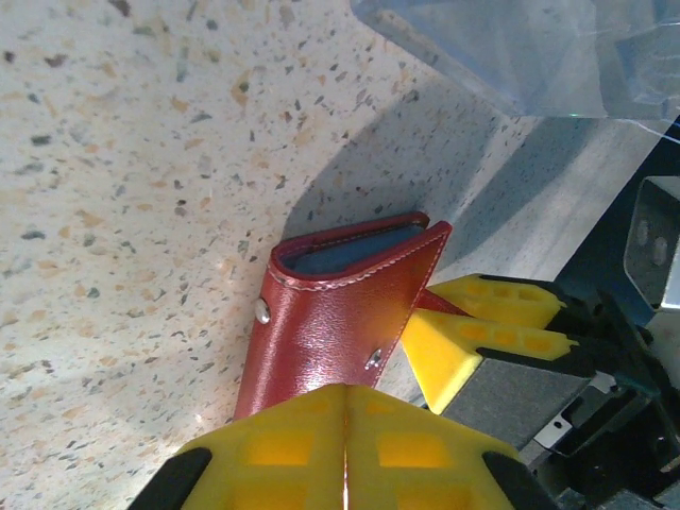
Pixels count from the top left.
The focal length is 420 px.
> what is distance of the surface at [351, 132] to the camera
approximately 4.0 inches
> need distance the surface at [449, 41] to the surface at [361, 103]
approximately 1.2 inches
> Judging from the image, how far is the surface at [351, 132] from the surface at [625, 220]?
approximately 25.2 inches
